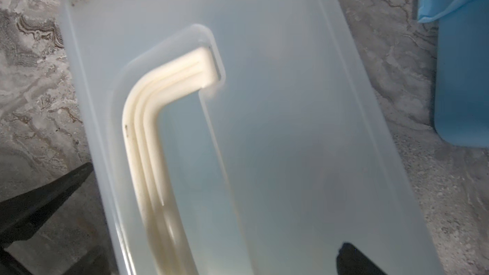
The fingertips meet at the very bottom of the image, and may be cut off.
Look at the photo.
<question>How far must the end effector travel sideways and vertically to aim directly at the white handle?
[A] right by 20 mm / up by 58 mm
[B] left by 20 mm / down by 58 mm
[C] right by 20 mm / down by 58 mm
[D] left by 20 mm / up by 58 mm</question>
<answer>[D] left by 20 mm / up by 58 mm</answer>
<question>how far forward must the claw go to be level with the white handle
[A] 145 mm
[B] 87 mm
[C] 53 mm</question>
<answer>[C] 53 mm</answer>
